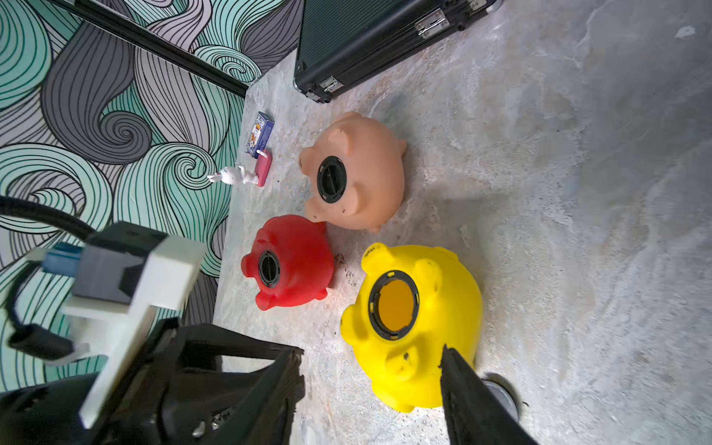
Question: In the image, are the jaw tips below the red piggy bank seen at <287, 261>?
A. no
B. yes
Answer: B

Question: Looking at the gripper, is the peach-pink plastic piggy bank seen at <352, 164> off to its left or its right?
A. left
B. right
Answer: A

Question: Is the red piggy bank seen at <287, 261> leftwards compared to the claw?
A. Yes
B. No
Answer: A

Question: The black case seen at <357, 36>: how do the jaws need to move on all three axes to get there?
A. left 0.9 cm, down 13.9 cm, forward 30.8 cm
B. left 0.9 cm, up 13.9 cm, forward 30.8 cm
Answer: B

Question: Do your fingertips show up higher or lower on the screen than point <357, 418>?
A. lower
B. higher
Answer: B

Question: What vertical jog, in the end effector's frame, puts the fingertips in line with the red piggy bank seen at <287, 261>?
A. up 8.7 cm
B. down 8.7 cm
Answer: B

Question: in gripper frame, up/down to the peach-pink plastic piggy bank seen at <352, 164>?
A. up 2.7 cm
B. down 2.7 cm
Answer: A

